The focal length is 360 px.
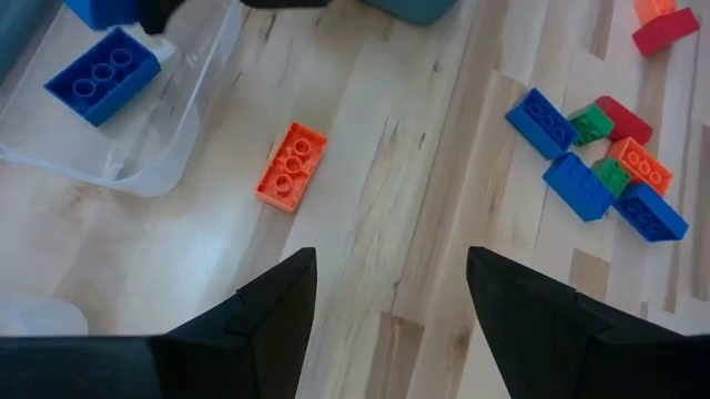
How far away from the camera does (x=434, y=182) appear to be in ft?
1.06

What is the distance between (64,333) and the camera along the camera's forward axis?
0.23m

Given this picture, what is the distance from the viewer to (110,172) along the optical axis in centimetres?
25.8

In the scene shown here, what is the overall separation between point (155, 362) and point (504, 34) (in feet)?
1.41

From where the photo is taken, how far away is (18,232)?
0.24m

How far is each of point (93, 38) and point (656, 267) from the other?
55.6 centimetres

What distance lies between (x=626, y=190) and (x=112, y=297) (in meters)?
0.46

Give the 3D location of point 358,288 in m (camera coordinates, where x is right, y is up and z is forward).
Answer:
(0.000, -0.069, 0.289)

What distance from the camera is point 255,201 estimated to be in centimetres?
28.1

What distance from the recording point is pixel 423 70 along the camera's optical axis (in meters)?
0.34

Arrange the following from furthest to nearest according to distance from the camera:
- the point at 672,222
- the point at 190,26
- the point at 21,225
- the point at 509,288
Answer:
the point at 672,222 > the point at 190,26 > the point at 21,225 > the point at 509,288

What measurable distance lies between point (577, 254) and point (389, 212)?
0.644 feet

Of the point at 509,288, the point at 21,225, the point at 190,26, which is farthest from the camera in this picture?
the point at 190,26

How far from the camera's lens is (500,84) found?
1.190 ft

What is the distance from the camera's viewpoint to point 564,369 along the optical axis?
0.06 metres

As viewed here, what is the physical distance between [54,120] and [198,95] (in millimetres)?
113

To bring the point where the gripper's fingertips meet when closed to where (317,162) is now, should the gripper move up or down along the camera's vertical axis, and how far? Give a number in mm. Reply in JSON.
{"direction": "up", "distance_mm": 50}

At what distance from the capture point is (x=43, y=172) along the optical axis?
248mm

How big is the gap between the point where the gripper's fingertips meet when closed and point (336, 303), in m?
0.18

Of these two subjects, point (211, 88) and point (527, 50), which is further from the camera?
point (527, 50)

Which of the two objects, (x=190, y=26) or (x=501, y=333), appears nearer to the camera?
(x=501, y=333)

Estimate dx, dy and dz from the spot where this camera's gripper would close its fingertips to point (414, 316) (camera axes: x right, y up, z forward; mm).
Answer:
(36, -75, 187)

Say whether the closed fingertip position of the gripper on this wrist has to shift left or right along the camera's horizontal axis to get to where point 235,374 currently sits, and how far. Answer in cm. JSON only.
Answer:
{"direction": "left", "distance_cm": 2.9}

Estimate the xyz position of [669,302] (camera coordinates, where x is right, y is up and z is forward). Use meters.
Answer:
(0.321, -0.102, 0.367)

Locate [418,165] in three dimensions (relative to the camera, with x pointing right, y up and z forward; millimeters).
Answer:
(54, 33, 322)

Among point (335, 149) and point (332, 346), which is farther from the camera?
point (335, 149)

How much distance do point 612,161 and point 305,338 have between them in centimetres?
38.4
